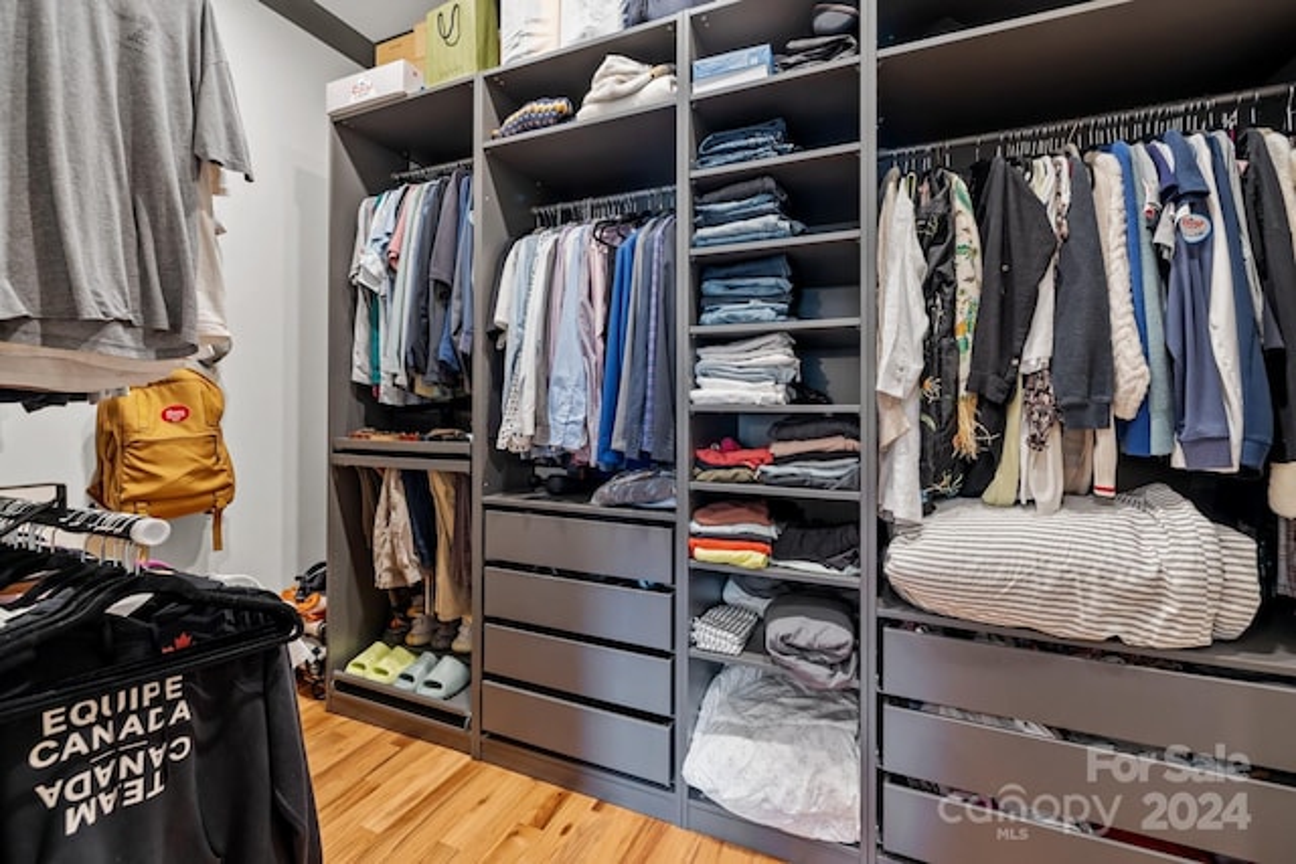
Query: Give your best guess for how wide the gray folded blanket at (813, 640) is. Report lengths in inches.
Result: Something like 12.5 inches.
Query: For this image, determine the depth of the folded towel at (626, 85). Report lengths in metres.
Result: Estimated at 2.066 metres.
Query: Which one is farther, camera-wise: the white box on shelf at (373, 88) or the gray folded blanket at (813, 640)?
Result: Looks like the white box on shelf.
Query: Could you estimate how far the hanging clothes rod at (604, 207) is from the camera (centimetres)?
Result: 251.6 centimetres from the camera.
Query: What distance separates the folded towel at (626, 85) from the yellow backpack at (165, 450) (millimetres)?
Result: ~1949 millimetres
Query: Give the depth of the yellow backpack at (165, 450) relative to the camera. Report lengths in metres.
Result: The yellow backpack at (165, 450) sits about 2.353 metres away.
